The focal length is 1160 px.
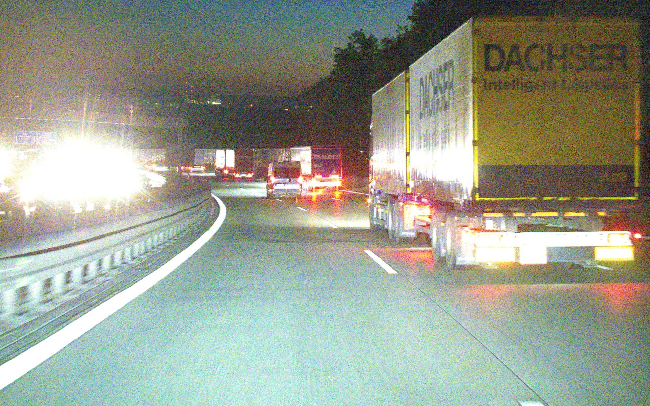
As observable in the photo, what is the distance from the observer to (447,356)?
10198mm

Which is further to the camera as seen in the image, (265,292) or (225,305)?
(265,292)

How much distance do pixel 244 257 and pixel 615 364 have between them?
46.8 ft

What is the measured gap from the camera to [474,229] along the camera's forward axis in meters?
18.4

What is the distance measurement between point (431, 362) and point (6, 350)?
155 inches

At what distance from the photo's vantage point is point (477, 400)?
8210mm

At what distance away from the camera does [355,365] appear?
388 inches

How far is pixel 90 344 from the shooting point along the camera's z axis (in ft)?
35.9

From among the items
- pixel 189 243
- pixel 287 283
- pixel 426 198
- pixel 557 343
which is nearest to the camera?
pixel 557 343

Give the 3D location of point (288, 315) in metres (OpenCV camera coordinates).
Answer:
(-0.39, 1.34, 13.47)

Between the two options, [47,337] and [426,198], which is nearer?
[47,337]

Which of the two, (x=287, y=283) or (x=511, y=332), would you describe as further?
(x=287, y=283)

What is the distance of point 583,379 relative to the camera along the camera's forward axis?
29.7 feet

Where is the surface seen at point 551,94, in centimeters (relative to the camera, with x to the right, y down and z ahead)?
(318, -145, 1613)

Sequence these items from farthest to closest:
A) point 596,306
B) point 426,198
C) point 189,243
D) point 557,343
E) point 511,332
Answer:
point 189,243, point 426,198, point 596,306, point 511,332, point 557,343

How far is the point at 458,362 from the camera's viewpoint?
9834 mm

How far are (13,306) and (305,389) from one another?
6319 mm

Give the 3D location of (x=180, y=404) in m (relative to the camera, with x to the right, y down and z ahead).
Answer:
(-0.98, 1.41, 7.98)

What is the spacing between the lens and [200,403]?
8013mm

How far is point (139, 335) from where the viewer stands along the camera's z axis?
11656mm

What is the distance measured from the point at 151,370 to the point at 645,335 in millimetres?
5121

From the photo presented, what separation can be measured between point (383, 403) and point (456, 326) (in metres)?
4.28

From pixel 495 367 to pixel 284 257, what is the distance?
14010mm
